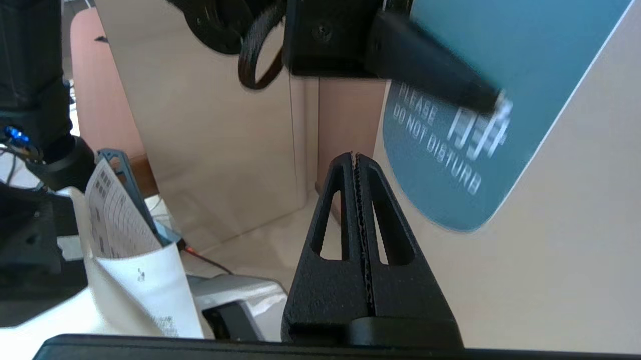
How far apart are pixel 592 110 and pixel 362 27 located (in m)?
0.264

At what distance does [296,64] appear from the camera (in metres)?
0.163

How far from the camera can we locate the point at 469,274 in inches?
21.55

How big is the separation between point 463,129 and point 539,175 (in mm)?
296

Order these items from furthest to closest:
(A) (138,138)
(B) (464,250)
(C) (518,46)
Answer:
(A) (138,138)
(B) (464,250)
(C) (518,46)

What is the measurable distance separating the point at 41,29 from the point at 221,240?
29.89 inches

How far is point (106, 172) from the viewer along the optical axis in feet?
1.098

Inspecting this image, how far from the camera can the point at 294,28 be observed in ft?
0.503

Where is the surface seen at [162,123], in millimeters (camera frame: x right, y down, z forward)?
(-352, -127, 723)

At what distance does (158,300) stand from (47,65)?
0.342m

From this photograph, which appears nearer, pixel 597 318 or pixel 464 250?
pixel 597 318

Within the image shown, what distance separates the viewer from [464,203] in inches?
5.58

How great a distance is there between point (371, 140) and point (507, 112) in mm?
607

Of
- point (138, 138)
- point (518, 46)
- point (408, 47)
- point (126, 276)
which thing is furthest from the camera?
point (138, 138)

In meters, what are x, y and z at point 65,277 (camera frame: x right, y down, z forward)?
(-0.170, 0.065, 0.215)

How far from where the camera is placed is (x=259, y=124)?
2.811ft

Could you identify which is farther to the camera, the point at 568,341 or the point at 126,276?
the point at 568,341

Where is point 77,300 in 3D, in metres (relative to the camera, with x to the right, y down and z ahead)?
(-0.160, 0.079, 0.214)

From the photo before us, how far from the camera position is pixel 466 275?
0.556 meters

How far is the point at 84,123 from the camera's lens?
813 millimetres

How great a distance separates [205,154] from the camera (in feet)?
2.693

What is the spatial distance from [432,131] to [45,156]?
52.5 cm

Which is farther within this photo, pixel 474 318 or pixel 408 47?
pixel 474 318
